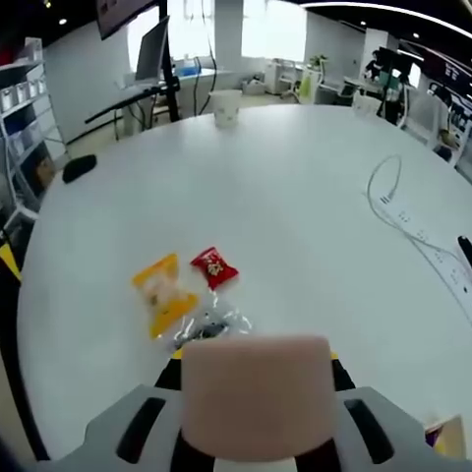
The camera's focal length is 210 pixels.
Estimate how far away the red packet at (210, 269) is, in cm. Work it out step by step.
Actual size ≈ 2.5 cm
Endpoints: (203, 276), (224, 260)
Apparent size = √((224 - 203)² + (276 - 260)²) = 26 px
Distance from the camera = focal length × actual size / apparent size = 210 × 2.5 / 26 = 20.2 cm
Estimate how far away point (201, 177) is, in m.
0.295
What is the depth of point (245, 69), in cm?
341.9
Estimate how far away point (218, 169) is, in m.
0.308
